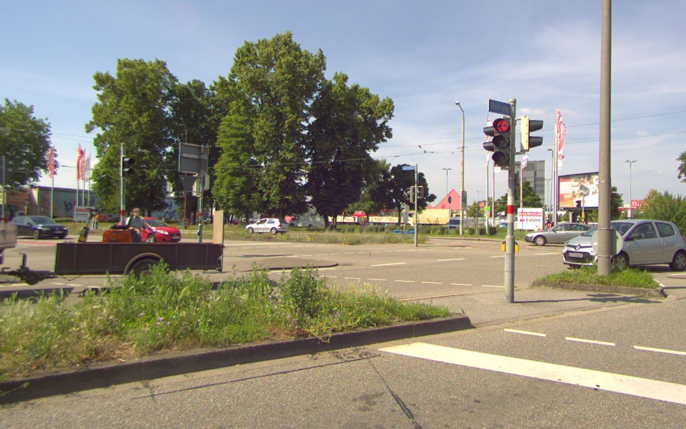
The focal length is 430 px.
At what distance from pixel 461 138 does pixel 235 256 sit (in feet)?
104

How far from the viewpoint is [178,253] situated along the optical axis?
8664 mm

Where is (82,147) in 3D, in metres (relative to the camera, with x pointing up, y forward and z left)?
(10.43, 68.46, 42.31)

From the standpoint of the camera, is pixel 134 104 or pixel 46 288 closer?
pixel 46 288

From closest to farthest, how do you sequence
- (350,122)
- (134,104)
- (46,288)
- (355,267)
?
(46,288), (355,267), (350,122), (134,104)

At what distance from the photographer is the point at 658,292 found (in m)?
8.30

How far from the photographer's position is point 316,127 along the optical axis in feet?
166

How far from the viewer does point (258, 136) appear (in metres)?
45.6

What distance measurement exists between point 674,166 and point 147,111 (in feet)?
190

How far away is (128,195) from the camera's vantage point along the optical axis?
6040cm

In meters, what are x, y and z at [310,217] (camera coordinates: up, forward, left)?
(-0.43, 67.09, 5.14)

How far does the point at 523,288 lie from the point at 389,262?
584cm

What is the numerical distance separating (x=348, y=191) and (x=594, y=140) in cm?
4430

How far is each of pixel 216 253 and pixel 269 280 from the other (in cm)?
151

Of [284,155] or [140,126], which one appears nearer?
[284,155]

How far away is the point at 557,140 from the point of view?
40.7 m

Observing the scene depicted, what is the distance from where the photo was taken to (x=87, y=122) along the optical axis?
5897 centimetres

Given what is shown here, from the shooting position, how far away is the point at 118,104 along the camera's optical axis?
53.9 metres

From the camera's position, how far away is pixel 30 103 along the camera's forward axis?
255 ft

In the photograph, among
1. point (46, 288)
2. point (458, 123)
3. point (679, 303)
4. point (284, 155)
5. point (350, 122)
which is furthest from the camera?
point (350, 122)

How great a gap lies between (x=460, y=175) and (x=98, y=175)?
52500 mm

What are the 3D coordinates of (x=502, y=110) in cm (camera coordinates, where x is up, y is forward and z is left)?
(174, 743, -277)
